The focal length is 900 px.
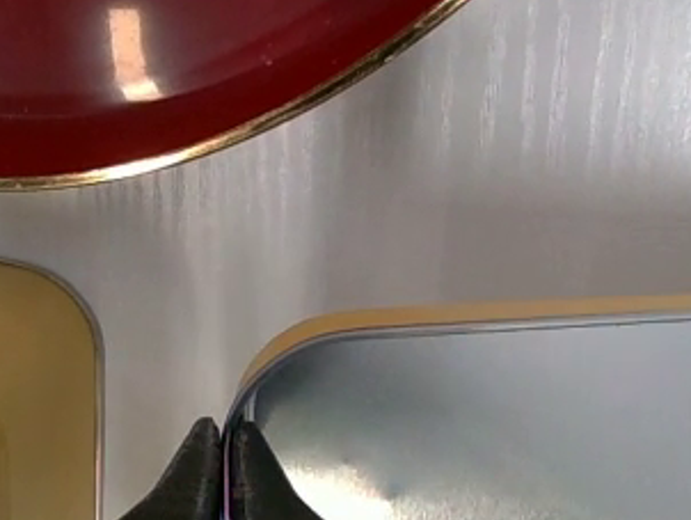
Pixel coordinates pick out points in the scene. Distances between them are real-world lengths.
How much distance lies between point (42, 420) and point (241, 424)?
0.250 ft

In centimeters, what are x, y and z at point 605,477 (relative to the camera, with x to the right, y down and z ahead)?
(4.9, 4.2, 17.4)

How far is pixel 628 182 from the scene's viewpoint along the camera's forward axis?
179 millimetres

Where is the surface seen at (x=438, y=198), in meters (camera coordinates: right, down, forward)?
(0.018, -0.012, 0.188)

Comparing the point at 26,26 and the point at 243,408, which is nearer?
the point at 243,408

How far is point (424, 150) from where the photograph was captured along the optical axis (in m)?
0.18

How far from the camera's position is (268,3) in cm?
17.7

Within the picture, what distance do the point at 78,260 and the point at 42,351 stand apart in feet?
0.09

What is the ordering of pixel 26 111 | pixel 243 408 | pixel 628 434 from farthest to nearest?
pixel 26 111, pixel 628 434, pixel 243 408

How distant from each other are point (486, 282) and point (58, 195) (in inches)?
3.92

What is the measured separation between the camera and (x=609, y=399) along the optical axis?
16.9cm

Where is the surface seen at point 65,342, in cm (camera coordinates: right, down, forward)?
(-6.6, 1.9, 20.4)

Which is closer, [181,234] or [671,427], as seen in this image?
[671,427]

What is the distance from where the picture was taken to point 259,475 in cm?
11.2

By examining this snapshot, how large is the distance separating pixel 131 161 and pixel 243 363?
2.43 inches

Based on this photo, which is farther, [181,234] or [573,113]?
[181,234]

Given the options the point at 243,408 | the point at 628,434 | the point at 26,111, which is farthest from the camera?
the point at 26,111

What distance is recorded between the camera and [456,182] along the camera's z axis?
0.19 metres

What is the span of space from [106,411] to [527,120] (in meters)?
0.12

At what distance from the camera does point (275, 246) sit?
0.653 feet

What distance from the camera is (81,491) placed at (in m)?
0.22

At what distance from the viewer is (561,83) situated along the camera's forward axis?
176 millimetres

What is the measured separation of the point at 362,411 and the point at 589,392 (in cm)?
4.2
